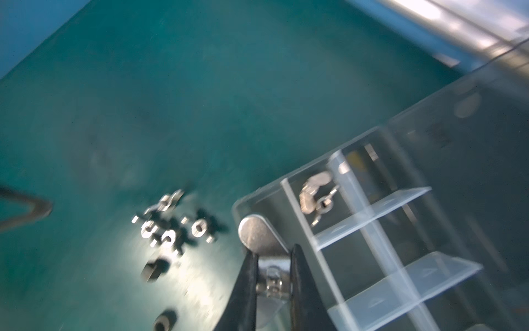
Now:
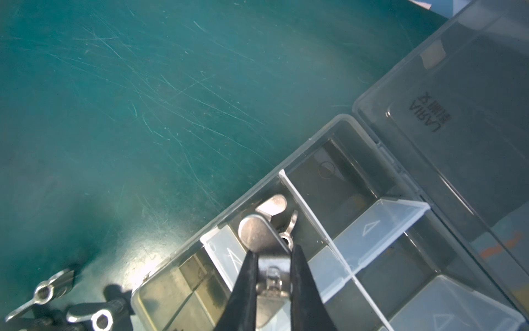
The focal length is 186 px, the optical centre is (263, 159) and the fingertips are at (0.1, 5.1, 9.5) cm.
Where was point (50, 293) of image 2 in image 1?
[168, 204]
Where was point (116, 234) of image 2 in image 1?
[209, 178]
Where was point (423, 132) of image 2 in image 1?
[433, 147]
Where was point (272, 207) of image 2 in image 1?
[321, 177]
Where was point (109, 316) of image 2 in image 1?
[203, 226]
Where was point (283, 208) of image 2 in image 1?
[328, 179]
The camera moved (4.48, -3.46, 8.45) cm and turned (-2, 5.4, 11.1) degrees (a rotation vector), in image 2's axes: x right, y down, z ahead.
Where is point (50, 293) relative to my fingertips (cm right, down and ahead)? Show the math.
In image 1: (168, 204)
Lens distortion: small
Corrected for the turn = (168, 204) rotated by (2, -5.4, -11.1) degrees = (156, 219)
Disparity in x = 156 - 50 = 106 px
Pixels from centre = 156 - 263 = -107 px
Depth = (focal length * move right - pixels from centre * move ahead) / disparity = (186 * 4.48 - (-107) * 8.45) / 106 = (833.28 - (-904.15)) / 106 = 1737.43 / 106 = 16.4 cm
Right of the camera ~ -18.9 cm
Down from the camera ~ 11.1 cm
From the fingertips = (right, down, depth) - fingertips = (-18.9, 11.1, 16.4) - (0.1, 5.1, 9.5) = (-19.0, 6.0, 6.9) cm
Between the fingers? no
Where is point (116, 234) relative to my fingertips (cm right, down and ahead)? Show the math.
In image 1: (209, 178)
Lens distortion: small
Corrected for the turn = (209, 178) rotated by (2, -5.4, -11.1) degrees = (194, 184)
Disparity in x = 194 - 116 = 78 px
Pixels from centre = 194 - 263 = -69 px
Depth = (focal length * move right - pixels from centre * move ahead) / disparity = (186 * 4.48 - (-69) * 8.45) / 78 = (833.28 - (-583.05)) / 78 = 1416.33 / 78 = 18.2 cm
Right of the camera ~ -14.5 cm
Down from the camera ~ 6.9 cm
From the fingertips = (right, down, depth) - fingertips = (-14.5, 6.9, 18.2) - (0.1, 5.1, 9.5) = (-14.6, 1.8, 8.7) cm
Between the fingers? no
